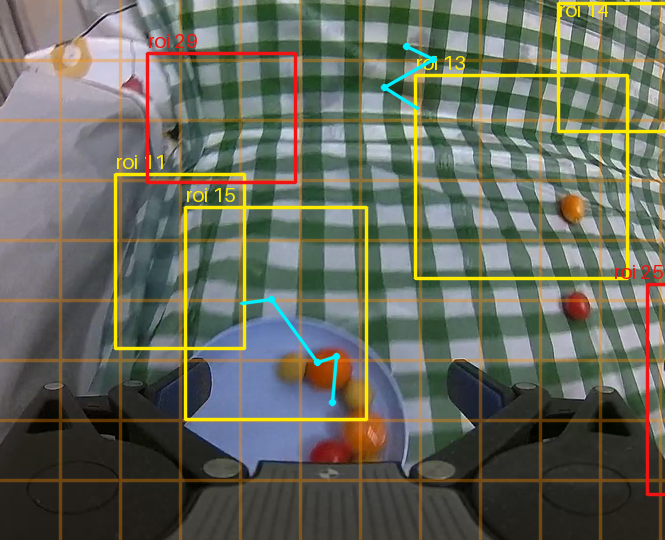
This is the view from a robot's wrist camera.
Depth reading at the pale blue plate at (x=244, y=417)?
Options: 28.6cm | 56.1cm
28.6cm
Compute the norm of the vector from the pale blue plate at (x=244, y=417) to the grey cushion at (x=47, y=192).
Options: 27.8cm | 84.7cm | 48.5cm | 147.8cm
27.8cm
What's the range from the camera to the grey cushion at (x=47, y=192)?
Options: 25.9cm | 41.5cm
25.9cm
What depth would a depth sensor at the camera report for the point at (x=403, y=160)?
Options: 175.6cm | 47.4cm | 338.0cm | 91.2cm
47.4cm
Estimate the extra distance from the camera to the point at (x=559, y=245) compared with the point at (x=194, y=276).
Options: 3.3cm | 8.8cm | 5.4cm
5.4cm
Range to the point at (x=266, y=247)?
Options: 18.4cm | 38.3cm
38.3cm
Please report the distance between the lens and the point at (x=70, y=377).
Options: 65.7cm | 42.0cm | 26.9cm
26.9cm
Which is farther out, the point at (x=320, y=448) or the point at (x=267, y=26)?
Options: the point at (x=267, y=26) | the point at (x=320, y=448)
the point at (x=267, y=26)
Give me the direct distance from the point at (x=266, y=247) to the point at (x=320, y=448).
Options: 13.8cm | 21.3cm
21.3cm
